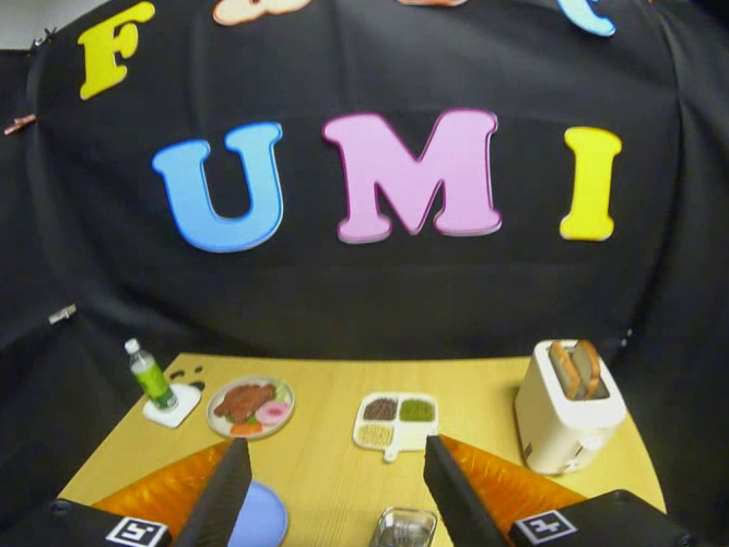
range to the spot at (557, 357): 52.4 cm
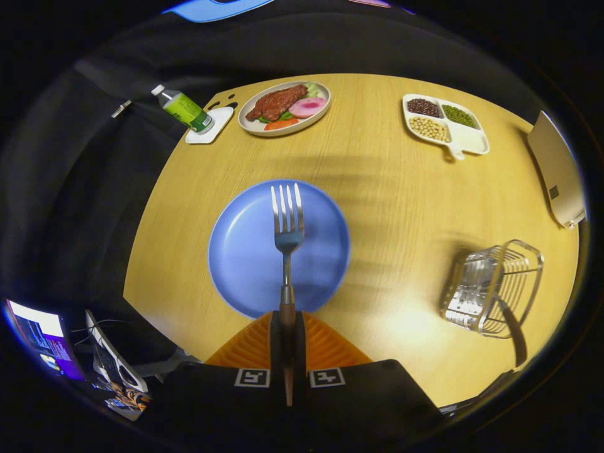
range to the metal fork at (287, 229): 16.9 cm
